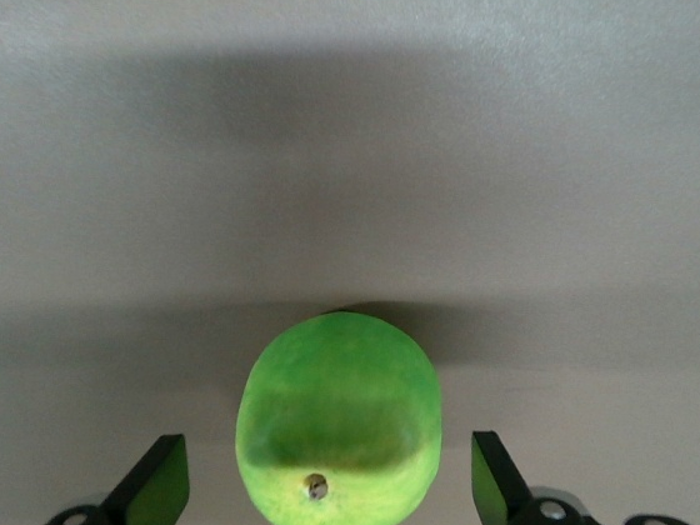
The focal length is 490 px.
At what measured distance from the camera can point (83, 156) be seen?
19.1cm

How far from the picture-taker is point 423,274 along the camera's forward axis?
0.198 meters

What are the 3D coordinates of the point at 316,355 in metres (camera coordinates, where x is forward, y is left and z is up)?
(0.172, 0.012, -0.033)

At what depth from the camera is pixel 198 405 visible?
23.3 cm

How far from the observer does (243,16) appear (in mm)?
166

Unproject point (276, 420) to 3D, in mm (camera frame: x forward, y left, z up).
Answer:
(158, 24, -52)

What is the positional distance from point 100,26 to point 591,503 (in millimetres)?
299

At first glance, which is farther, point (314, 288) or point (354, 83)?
point (314, 288)

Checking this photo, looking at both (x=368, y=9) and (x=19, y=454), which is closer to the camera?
(x=368, y=9)

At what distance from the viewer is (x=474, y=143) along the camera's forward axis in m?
0.176

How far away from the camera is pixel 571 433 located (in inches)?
8.72

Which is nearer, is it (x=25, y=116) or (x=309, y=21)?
(x=309, y=21)

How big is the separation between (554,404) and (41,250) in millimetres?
235

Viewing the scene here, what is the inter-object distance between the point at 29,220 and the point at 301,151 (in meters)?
0.120

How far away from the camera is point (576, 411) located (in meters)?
0.217

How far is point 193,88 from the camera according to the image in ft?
0.581

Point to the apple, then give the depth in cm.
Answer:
(340, 424), 15.4 cm

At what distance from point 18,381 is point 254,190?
158 mm
